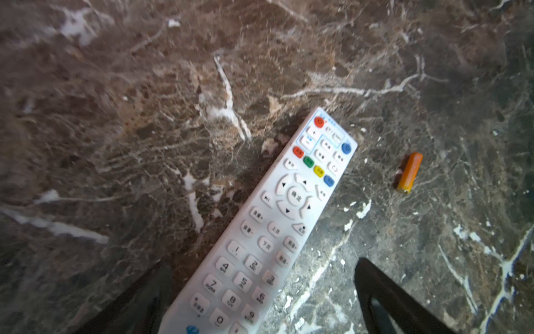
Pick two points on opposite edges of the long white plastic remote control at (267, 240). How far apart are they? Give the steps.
Actual size: about 5.0 cm
Opposite edges: (235, 217), (295, 260)
Apparent size = sqrt((295 - 235)^2 + (260 - 217)^2) = 74 px
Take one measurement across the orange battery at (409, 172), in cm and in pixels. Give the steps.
Actual size: about 4.3 cm
Opposite edges: (402, 193), (417, 152)
Apparent size = sqrt((417 - 402)^2 + (193 - 152)^2) = 44 px
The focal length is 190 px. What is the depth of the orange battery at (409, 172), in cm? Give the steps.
Distance from the camera = focal length * actual size / apparent size = 190 * 4.3 / 44 = 18.6 cm
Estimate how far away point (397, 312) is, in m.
0.067
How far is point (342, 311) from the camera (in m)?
0.148
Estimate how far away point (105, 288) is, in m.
0.112
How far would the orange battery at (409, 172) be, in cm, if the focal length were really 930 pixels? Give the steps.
Distance from the camera = focal length * actual size / apparent size = 930 * 4.3 / 44 = 90.9 cm
